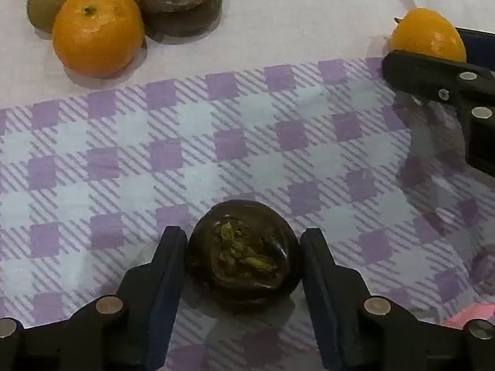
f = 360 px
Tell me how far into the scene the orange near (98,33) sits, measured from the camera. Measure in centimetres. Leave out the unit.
12.5
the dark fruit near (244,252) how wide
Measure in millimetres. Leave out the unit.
37
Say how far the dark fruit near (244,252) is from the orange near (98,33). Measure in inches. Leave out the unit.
3.7
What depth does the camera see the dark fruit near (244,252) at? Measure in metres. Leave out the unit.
0.106
